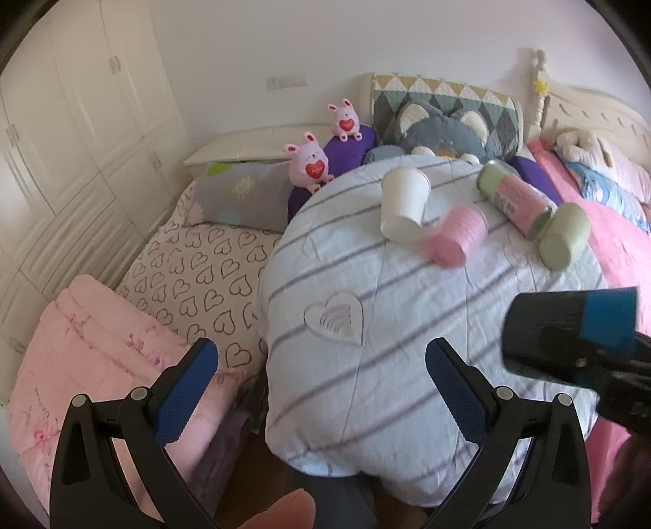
### Next, the distance between point 383,312 and point 349,204. Use inches. Format: JSON
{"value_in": 7.5}

### how far point 128,362 from point 339,228
Use inches. Format: JSON
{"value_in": 24.2}

### Using depth, how far is point 191,244 from point 446,453 (inches)? Format: JSON
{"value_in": 46.7}

### Which has the lower depth value, point 339,228 or point 128,362? Format: JSON
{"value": "point 339,228"}

### Which of point 383,312 and point 349,204 is the camera farther from? Format: JSON
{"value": "point 349,204"}

### I'd like the distance from the camera to point 512,249. Use inches. Format: JSON
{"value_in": 11.1}

### In terms of depth, which comes first from the camera: point 191,244 or point 446,453? Format: JSON
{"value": "point 446,453"}

